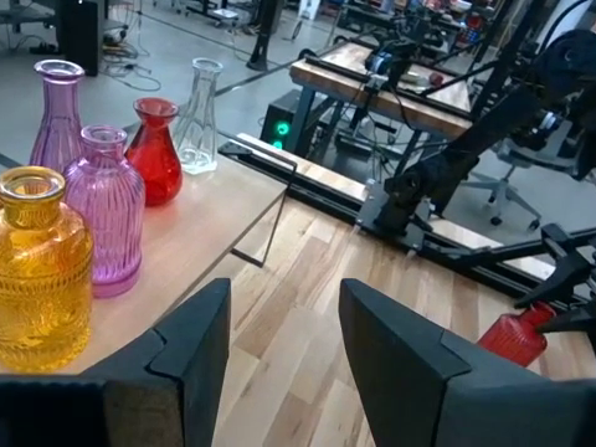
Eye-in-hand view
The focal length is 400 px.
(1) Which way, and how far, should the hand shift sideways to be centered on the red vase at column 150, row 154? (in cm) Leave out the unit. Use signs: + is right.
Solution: -11.6
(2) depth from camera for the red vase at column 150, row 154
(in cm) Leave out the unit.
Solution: 40.7
